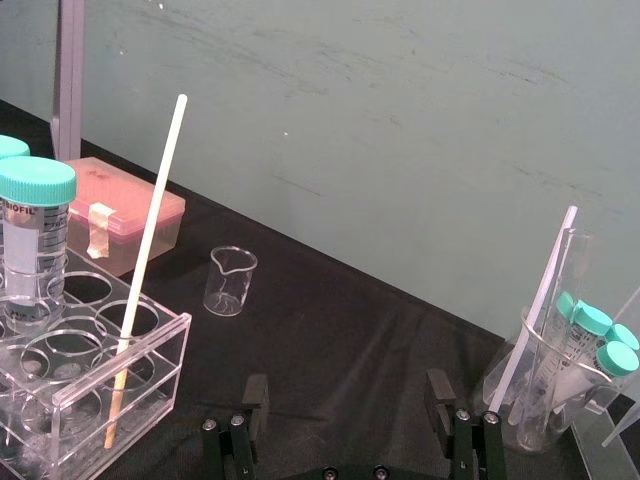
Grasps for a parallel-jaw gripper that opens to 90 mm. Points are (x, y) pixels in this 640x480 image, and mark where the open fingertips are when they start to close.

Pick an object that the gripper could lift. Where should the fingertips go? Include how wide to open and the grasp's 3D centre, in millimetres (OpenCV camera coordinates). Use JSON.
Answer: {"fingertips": [[192, 277], [261, 292]], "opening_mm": 60, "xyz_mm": [-84, 34, 344]}

